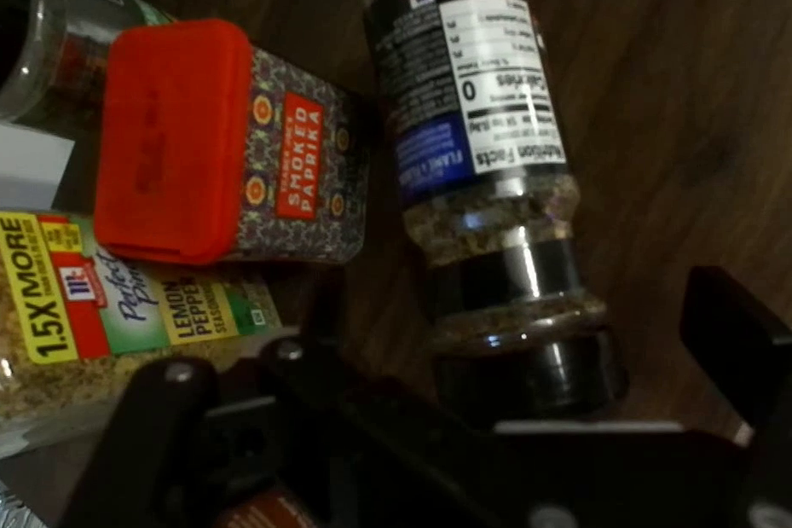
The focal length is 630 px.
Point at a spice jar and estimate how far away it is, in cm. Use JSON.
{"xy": [9, 322], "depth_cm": 14.7}
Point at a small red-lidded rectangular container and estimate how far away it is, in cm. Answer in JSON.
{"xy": [233, 183], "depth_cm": 16.4}
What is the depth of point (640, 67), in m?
0.196
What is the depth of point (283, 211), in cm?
18.3
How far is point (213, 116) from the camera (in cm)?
16.2
